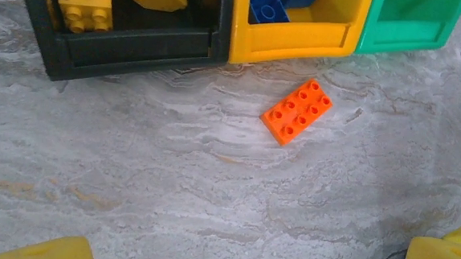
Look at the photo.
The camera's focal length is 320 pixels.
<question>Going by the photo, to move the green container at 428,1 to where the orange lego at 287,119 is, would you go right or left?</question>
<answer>Left.</answer>
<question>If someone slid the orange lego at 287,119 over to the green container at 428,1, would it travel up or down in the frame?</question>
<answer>Up.</answer>
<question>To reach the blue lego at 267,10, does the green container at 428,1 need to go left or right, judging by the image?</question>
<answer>Left.</answer>
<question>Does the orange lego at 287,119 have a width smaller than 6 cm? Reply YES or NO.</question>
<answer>YES.</answer>
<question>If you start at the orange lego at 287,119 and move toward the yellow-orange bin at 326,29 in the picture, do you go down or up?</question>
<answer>Up.</answer>
